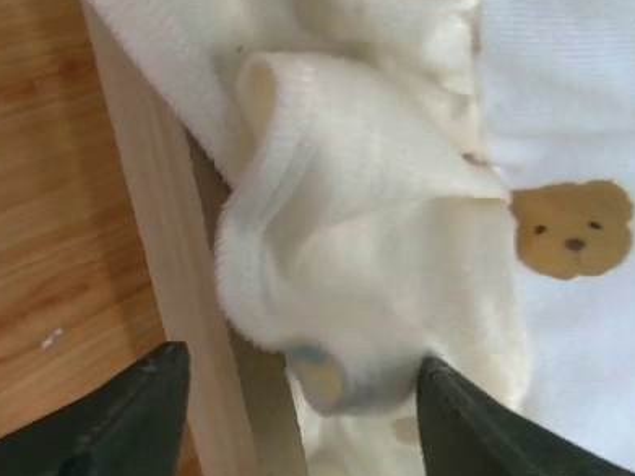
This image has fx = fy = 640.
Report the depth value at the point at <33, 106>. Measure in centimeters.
22.6 cm
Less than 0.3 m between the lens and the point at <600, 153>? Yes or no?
Yes
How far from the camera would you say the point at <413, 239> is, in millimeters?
150 mm
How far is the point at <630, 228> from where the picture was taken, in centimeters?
18.0 cm
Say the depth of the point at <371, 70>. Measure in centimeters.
14.3 cm
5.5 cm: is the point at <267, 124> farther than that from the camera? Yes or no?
Yes
